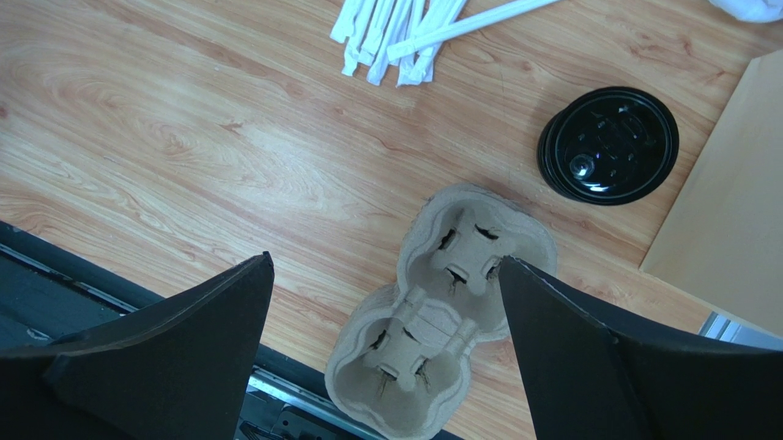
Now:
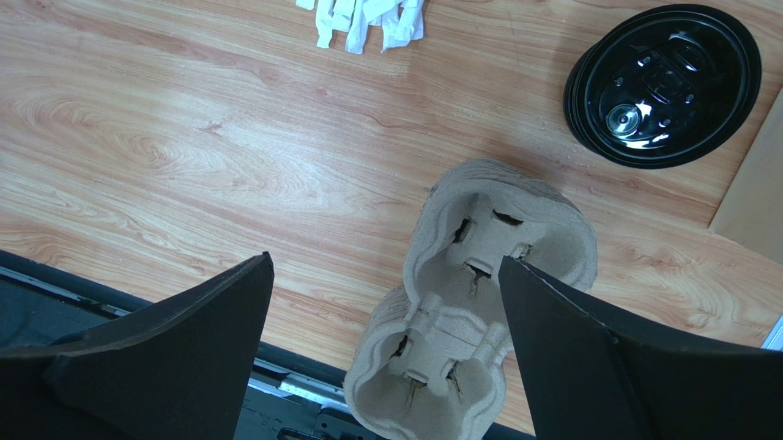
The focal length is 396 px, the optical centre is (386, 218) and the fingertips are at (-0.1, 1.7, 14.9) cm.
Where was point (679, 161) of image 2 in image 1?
[622, 202]
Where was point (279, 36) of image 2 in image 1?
[310, 59]
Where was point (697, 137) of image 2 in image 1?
[634, 186]
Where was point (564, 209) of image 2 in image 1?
[535, 224]
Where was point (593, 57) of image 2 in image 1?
[563, 117]
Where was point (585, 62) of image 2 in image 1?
[556, 120]
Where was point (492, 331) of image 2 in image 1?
[464, 326]
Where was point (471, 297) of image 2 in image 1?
[450, 295]
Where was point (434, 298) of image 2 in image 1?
[419, 291]
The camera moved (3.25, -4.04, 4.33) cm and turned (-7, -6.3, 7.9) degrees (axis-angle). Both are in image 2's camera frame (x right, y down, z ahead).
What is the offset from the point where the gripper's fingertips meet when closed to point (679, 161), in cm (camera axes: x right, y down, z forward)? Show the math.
Match in image 1: (622, 202)
Lens distortion: small
With the camera's turn undone = (622, 202) rotated by (7, 6.3, -7.9) degrees = (682, 111)
Shift in y = 111 - 161 = -50 px
Pixels from centre = 111 - 218 = -107 px
Depth = (focal length * move down - pixels from centre * move ahead) / shift = (396 * (-4.04) - (-107) * 4.33) / (-50) = (-1599.84 - (-463.31)) / (-50) = -1136.53 / (-50) = 22.7 cm
Right of the camera: about 17.0 cm
Down from the camera: about -3.3 cm
Offset = (right, down, depth) - fingertips = (17.0, -3.3, 22.7) - (-0.1, 1.7, 14.9) = (17.1, -5.0, 7.8) cm
Would the fingertips close on that exact spot? no
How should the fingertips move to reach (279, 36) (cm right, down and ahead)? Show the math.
Match in image 1: (310, 59)
Lens distortion: small
With the camera's turn undone = (310, 59) rotated by (7, 6.3, -7.9) degrees = (326, 13)
Shift in x = 326 - 279 = 47 px
Pixels from centre = 326 - 386 = -60 px
Depth = (focal length * move right - pixels from centre * move ahead) / shift = (396 * 3.25 - (-60) * 4.33) / 47 = (1287 - (-259.8)) / 47 = 1546.8 / 47 = 32.9 cm
Right of the camera: about -9.0 cm
Down from the camera: about -15.3 cm
Offset = (right, down, depth) - fingertips = (-9.0, -15.3, 32.9) - (-0.1, 1.7, 14.9) = (-8.9, -17.0, 18.0) cm
Would the fingertips close on that exact spot? no
